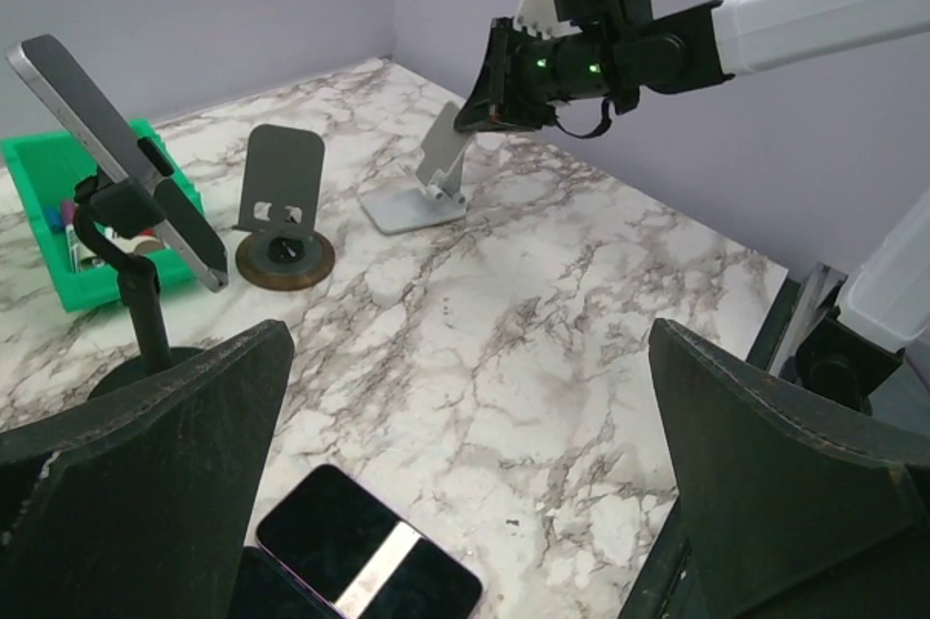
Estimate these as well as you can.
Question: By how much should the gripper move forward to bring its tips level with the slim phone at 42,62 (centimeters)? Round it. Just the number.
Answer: 16

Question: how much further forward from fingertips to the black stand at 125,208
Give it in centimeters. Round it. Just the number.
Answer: 12

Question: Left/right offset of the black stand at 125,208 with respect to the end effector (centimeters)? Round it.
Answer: left: 17

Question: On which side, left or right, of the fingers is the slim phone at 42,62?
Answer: left

